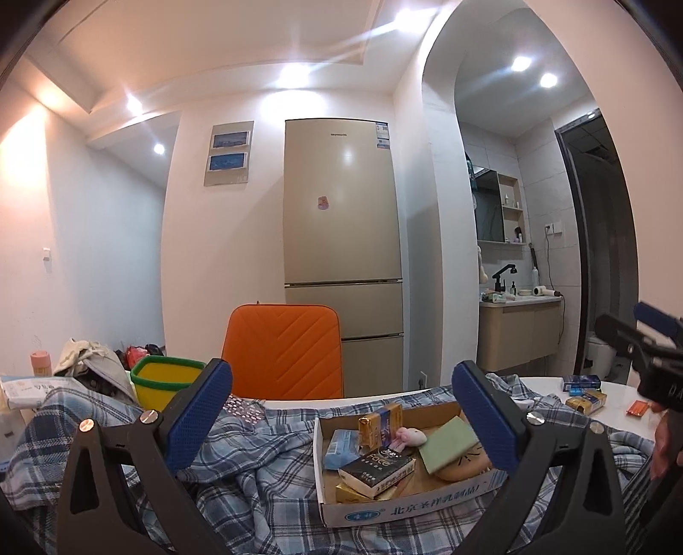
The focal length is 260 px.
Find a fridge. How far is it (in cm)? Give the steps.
Pixel: (340, 216)
Edges: (284, 259), (400, 255)
Apparent size = √((400 − 284)² + (259 − 255)²) = 116 px
True size ≈ 51.2 cm
Distance from the camera = focal length × true size / apparent size = 260 × 51.2 / 116 = 114.8 cm
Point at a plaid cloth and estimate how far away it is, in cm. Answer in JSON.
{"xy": [250, 480], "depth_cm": 21.4}
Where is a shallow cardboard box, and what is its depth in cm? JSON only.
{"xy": [427, 494], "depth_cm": 17.1}
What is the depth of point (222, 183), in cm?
154.0
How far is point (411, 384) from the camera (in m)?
1.65
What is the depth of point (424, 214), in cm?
144.9
